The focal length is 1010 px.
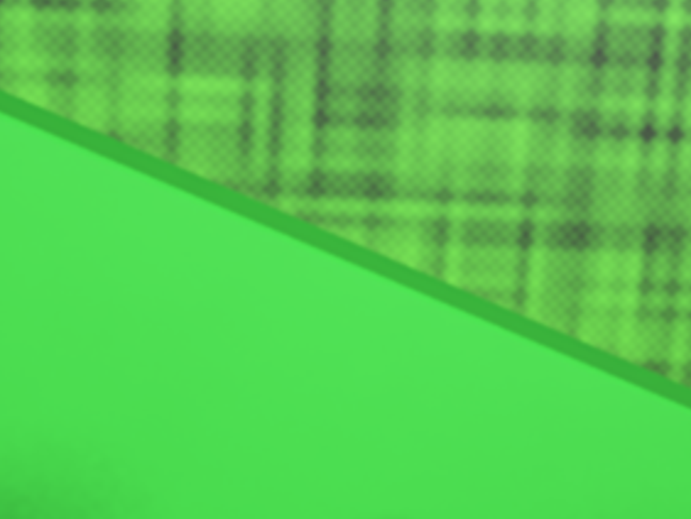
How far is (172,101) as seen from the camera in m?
0.17

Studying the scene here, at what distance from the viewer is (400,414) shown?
0.17 metres

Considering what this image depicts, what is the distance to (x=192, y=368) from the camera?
0.538 feet

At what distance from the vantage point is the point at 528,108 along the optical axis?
18.3 cm

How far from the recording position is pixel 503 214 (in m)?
0.19

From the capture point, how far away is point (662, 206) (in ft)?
0.62
